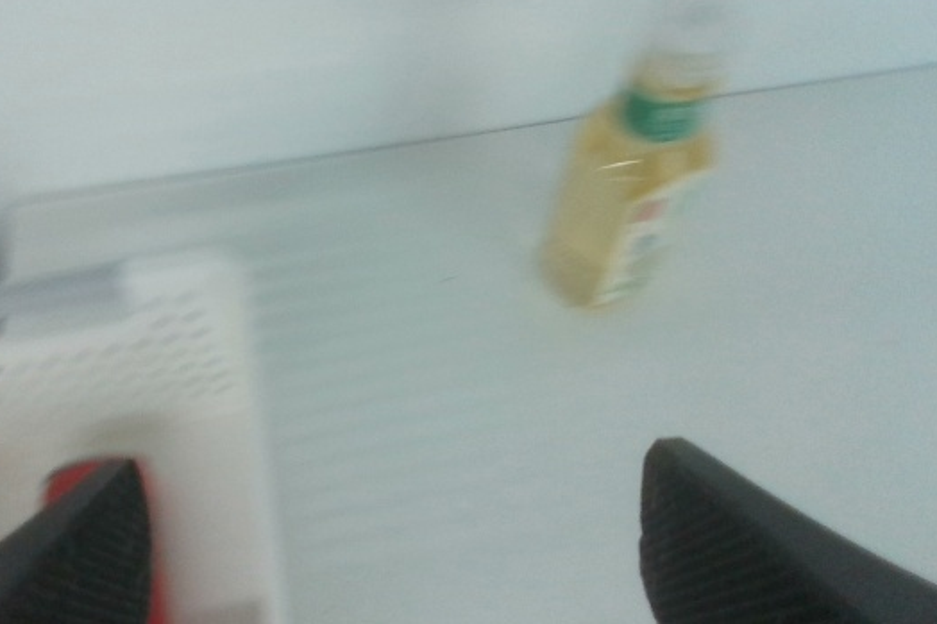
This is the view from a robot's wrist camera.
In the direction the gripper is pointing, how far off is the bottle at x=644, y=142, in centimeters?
29.1

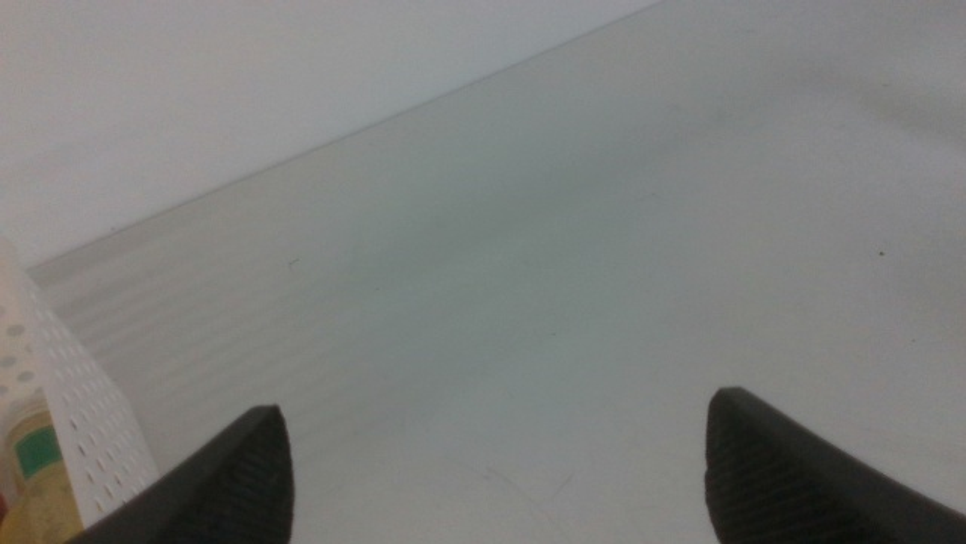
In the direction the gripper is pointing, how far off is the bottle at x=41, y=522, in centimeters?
16.4

